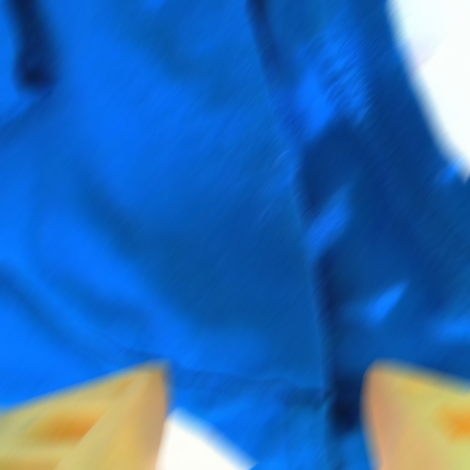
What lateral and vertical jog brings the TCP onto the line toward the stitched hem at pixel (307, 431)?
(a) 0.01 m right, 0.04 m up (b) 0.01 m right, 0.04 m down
b
